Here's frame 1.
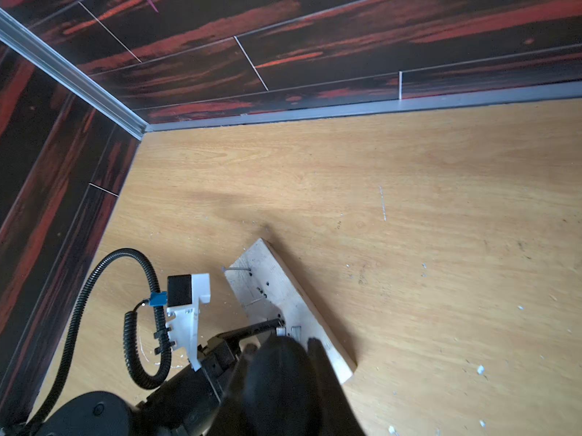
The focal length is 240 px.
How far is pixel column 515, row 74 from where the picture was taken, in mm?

340 mm or so.

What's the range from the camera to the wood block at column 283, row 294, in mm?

Roughly 328 mm.

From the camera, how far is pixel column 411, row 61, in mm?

It's roughly 348 mm from the lens.

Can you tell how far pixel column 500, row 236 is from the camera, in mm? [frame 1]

Maybe 301 mm.

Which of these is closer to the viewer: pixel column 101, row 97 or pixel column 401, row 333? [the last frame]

Pixel column 401, row 333 is closer.

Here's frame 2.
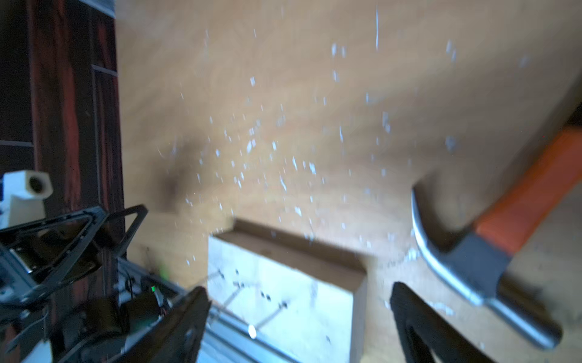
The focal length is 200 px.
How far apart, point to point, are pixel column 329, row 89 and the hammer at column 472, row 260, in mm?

Straight line: 176 mm.

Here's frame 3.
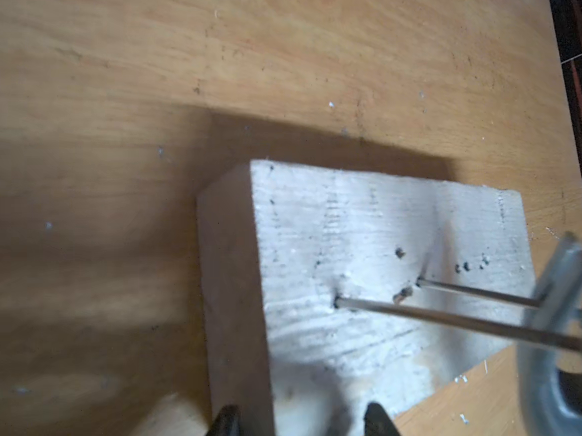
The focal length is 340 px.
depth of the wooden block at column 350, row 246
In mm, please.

It's 109 mm away.

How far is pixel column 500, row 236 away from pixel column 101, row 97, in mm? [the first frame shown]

Around 830 mm, point to point.

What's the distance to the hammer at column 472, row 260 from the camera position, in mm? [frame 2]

137 mm from the camera.

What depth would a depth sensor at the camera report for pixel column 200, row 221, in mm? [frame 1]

I'd say 475 mm.

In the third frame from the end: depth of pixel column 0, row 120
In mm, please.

447 mm, roughly.

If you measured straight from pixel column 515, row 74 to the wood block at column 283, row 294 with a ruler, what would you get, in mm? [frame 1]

That's roughly 407 mm.

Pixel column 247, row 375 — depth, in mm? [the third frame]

Its depth is about 93 mm.

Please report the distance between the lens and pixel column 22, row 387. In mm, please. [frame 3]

Close to 84 mm.

